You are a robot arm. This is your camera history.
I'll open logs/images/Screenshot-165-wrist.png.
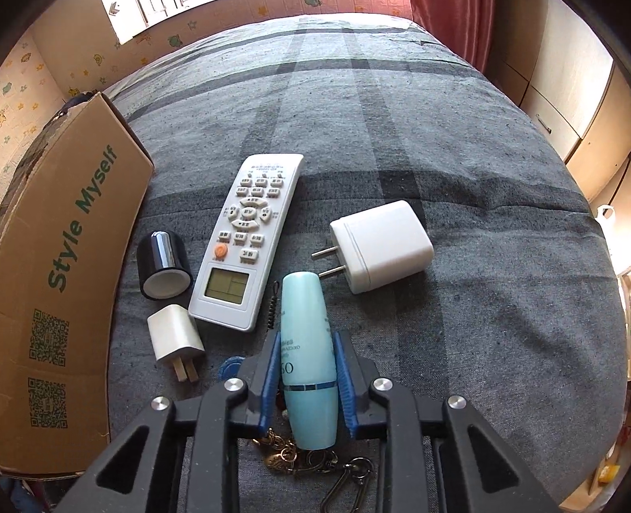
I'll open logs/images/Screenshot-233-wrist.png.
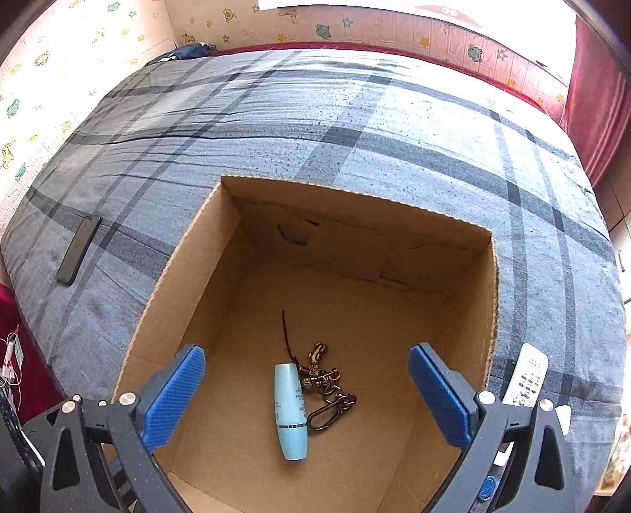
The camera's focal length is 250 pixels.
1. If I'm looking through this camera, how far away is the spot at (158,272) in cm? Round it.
~28 cm.
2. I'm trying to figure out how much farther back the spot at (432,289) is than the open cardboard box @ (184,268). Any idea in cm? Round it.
~6 cm.
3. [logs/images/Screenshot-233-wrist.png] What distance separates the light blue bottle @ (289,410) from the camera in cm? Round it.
~17 cm.
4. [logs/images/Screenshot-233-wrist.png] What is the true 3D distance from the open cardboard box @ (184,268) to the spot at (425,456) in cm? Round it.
~22 cm.
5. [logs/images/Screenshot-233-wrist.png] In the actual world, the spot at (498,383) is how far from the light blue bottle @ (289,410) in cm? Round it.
~22 cm.
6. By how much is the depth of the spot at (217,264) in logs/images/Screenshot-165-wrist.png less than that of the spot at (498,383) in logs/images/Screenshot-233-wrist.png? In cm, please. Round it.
4 cm.
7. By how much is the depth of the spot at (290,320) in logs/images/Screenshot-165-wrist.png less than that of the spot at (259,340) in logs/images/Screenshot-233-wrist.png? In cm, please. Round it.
12 cm.
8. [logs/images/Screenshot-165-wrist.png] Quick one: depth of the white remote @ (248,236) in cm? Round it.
~15 cm.
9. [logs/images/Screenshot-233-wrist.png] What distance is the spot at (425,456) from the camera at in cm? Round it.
~12 cm.
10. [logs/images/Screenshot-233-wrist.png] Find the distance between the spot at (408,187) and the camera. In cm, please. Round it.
~31 cm.
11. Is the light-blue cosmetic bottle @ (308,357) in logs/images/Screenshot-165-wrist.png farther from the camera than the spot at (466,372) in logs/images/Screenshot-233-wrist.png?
No.
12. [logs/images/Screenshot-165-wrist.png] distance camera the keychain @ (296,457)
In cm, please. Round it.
~10 cm.
